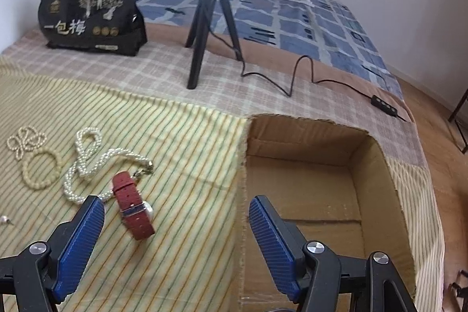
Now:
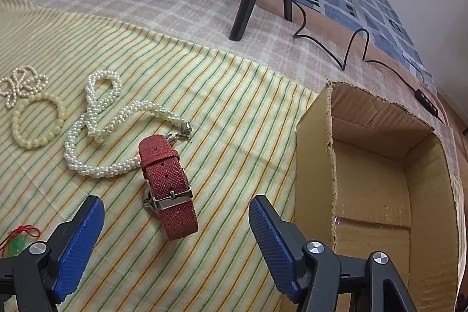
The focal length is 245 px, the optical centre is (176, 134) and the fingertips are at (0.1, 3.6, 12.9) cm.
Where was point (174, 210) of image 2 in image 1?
[134, 217]
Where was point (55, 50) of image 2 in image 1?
[49, 112]
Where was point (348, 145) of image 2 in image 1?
[288, 161]
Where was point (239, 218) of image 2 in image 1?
[191, 225]
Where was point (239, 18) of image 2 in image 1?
[192, 69]
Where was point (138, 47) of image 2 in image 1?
[113, 106]
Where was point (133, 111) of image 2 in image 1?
[109, 157]
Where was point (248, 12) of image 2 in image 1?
[199, 63]
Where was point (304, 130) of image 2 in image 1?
[238, 156]
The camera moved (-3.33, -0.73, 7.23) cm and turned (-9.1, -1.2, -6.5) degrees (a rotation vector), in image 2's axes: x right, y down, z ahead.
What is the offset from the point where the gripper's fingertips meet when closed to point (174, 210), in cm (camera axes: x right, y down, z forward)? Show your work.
Same point in image 1: (134, 217)
Lens distortion: small
Corrected for the turn = (134, 217) rotated by (9.1, 1.2, 6.5) degrees = (134, 171)
Shift in x = 134 - 174 = -40 px
Pixels from centre = 134 - 176 = -42 px
Depth = (focal length * move right - pixels from centre * move ahead) / shift = (245 * (-3.33) - (-42) * 7.23) / (-40) = (-815.85 - (-303.66)) / (-40) = -512.19 / (-40) = 12.8 cm
Right of the camera = (x - centre x) * depth / focal length = (174 - 176) * 12.8 / 245 = -0.1 cm
Down from the camera = (y - centre y) * depth / focal length = (210 - 134) * 12.8 / 245 = 4.0 cm
Offset = (right, down, depth) - fingertips = (-0.1, 4.0, 12.8) - (0.1, 3.6, 12.9) = (-0.2, 0.4, -0.1) cm
Between the fingers? yes
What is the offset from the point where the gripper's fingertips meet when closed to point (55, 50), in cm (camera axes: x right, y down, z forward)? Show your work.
Same point in image 1: (49, 112)
Lens distortion: too large to triangulate
Depth by eye: about 24.7 cm
Right of the camera: about -14.0 cm
Down from the camera: about -9.7 cm
Offset = (right, down, depth) - fingertips = (-14.0, -9.7, 24.7) - (0.1, 3.6, 12.9) = (-14.1, -13.3, 11.8) cm
Between the fingers? no
